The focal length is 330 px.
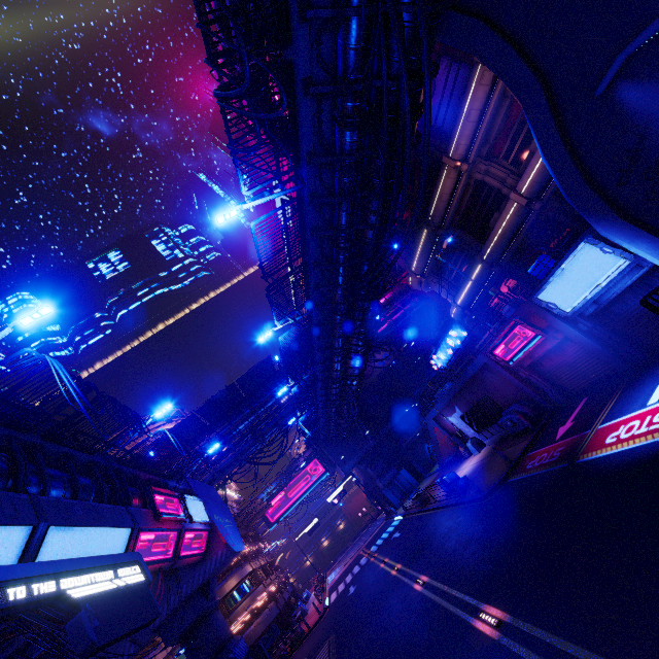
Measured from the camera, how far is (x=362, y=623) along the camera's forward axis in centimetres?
1755

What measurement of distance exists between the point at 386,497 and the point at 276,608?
16613mm

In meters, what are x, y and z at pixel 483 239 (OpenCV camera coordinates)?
(10.52, -6.16, 22.52)

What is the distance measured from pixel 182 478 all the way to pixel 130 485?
679cm

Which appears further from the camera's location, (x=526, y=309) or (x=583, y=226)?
(x=583, y=226)

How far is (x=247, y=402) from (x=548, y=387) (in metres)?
26.9

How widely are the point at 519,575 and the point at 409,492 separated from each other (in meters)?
34.7

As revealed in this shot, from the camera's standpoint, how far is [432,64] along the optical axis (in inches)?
373

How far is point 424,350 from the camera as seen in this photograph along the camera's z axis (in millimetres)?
49781

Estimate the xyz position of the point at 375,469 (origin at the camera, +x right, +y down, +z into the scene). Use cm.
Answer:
(598, 1821, 4300)

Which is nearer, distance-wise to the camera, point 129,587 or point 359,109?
point 129,587

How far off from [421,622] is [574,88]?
57.2 feet

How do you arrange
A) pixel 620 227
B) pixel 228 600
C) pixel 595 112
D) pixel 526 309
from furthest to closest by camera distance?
pixel 228 600 → pixel 526 309 → pixel 620 227 → pixel 595 112

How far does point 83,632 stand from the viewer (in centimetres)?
561

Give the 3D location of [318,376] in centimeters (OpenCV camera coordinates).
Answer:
(-83, 359, 2528)

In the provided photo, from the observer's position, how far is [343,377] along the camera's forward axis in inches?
1070

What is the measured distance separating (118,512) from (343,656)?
513 inches

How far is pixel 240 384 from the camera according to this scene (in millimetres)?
32438

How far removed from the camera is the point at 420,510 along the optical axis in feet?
90.4

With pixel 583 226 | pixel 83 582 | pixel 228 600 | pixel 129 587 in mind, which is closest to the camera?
pixel 83 582

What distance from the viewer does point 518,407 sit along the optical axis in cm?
1897

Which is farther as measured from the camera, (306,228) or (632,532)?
(306,228)

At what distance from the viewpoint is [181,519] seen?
16703 mm
